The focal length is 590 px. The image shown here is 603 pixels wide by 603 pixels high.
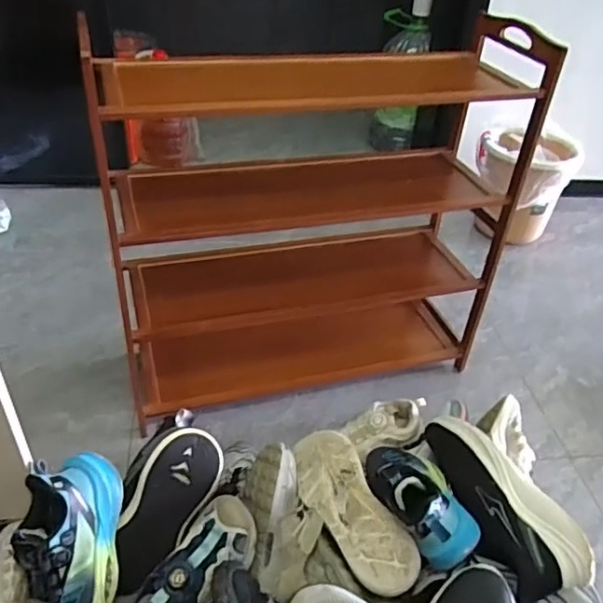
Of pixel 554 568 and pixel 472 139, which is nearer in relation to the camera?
pixel 554 568

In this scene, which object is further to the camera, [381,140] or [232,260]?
[381,140]

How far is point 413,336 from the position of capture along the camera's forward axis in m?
1.24

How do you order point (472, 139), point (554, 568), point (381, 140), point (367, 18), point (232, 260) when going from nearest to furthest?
point (554, 568) → point (232, 260) → point (472, 139) → point (381, 140) → point (367, 18)

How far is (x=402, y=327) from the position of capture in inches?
48.46

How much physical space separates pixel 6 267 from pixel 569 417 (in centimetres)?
126.7

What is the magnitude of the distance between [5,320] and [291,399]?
0.61 m

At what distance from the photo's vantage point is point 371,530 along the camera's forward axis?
0.81 metres

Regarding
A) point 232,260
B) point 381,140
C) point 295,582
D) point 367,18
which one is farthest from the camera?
point 367,18

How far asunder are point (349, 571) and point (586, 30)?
1.85 meters

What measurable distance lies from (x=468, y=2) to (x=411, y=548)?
1391 millimetres

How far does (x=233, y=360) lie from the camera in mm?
1254

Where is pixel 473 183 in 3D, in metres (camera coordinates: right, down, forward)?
(0.302, -0.207, 1.024)

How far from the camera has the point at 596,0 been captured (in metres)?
1.82

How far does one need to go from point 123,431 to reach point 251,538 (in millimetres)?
377

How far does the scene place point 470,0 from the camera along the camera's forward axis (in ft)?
5.05

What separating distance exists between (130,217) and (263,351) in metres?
0.50

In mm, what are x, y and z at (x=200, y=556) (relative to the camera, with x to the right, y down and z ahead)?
(-131, 332, 762)

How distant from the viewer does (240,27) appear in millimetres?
2556

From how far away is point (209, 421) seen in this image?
42.03 inches

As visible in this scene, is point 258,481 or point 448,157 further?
point 448,157

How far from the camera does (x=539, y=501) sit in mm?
758

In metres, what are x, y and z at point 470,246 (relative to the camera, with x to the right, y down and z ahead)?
(0.471, -0.153, 1.628)
